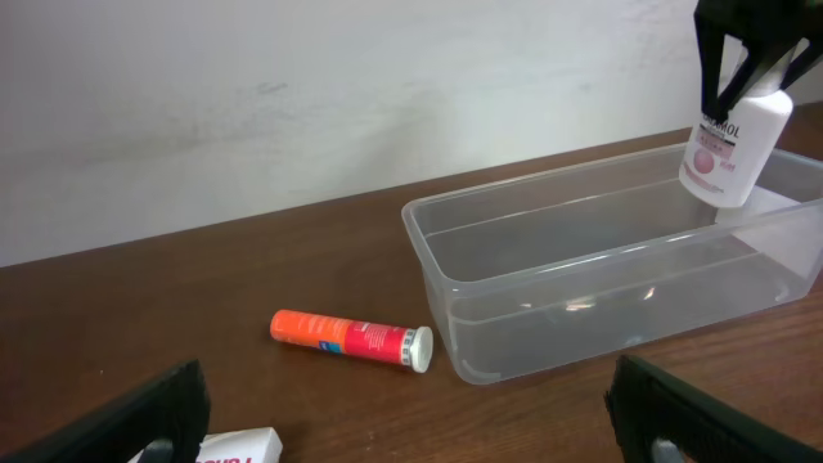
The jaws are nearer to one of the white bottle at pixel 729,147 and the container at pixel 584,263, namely the container.
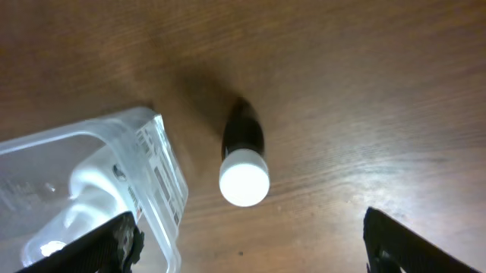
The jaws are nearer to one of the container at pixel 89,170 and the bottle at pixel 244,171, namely the bottle.
